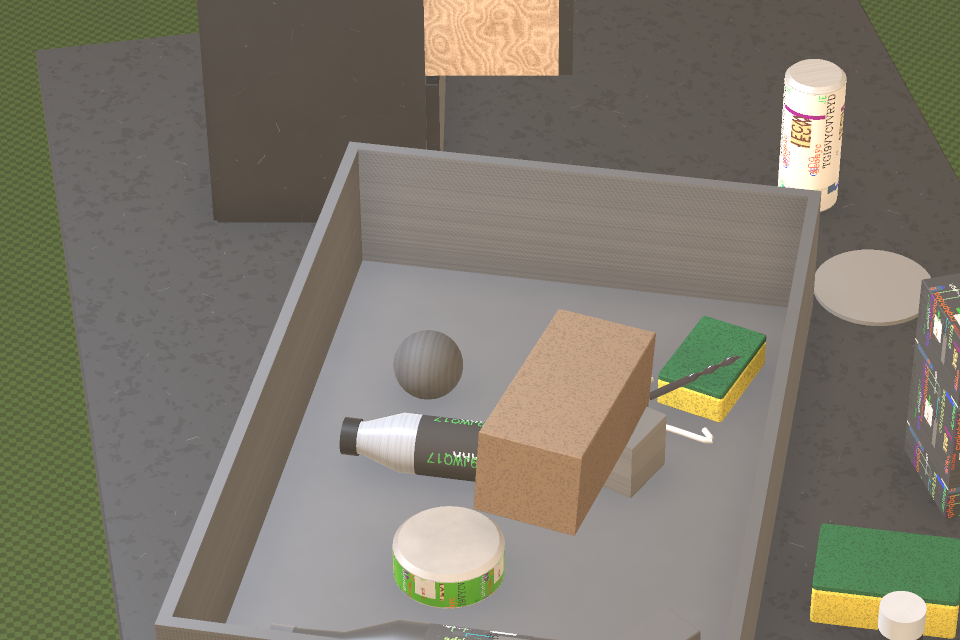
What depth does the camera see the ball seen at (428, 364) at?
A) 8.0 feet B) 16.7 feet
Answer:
A) 8.0 feet
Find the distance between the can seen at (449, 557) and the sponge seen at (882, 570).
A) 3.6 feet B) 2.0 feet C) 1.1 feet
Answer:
C) 1.1 feet
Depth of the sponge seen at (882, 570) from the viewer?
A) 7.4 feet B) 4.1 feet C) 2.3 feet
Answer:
A) 7.4 feet
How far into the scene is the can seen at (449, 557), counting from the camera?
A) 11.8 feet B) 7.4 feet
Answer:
B) 7.4 feet
